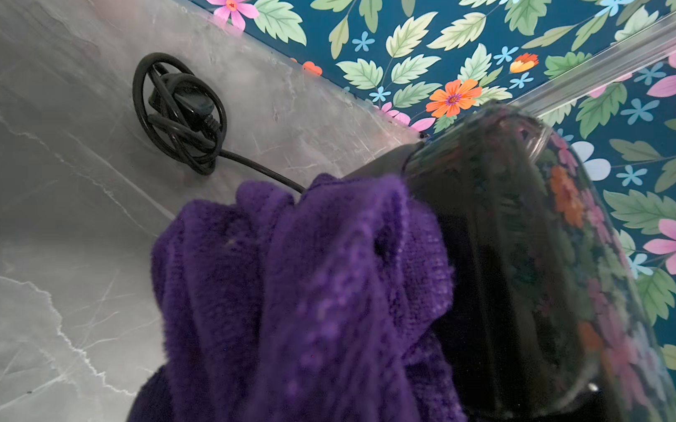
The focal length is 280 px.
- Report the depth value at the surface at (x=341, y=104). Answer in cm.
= 41.8
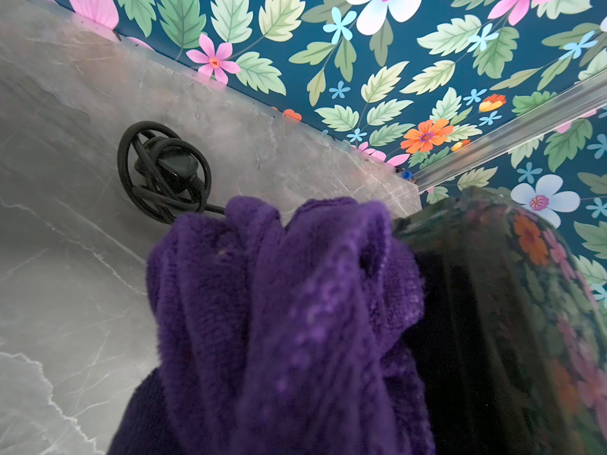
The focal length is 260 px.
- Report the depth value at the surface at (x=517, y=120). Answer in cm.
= 44.8
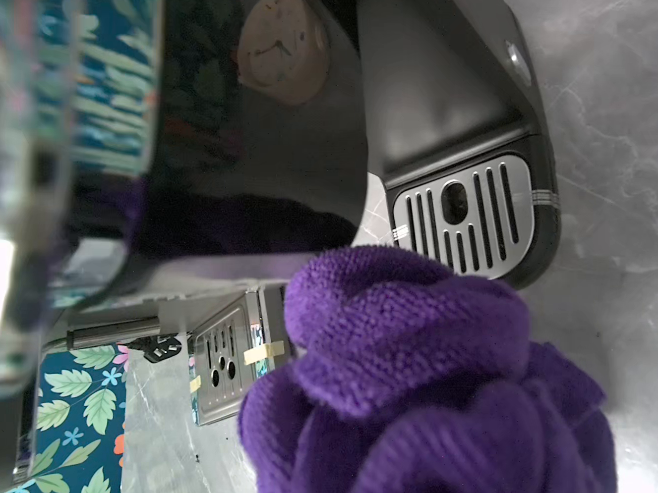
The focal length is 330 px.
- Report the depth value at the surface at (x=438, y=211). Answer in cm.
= 21.8
